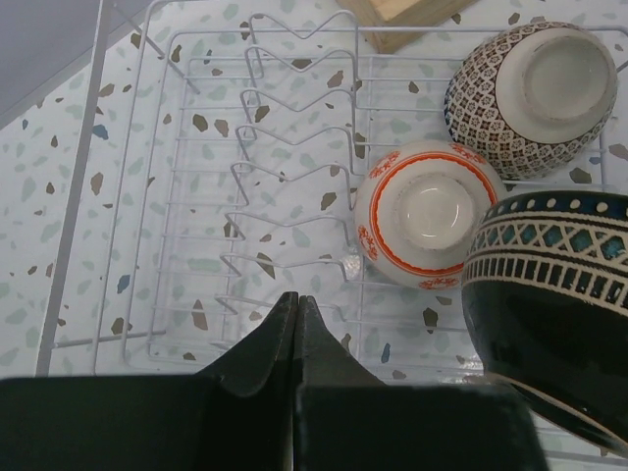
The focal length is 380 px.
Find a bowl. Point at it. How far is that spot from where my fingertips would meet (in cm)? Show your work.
Where the fingertips would meet: pixel (299, 301), depth ≈ 14.8 cm
Bowl: pixel (424, 196), depth ≈ 23.1 cm
Forward = object depth - fingertip depth = 23.1 - 14.8 = 8.3 cm
Right of the fingertips ≈ 7.1 cm
Down from the fingertips ≈ -5.0 cm
Total distance = √(forward² + right² + down²) = √(8.3² + 7.1² + (-5.0)²) = 12.0 cm
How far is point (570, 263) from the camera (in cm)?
11.6
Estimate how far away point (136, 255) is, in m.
0.348
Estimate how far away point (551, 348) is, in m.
0.121
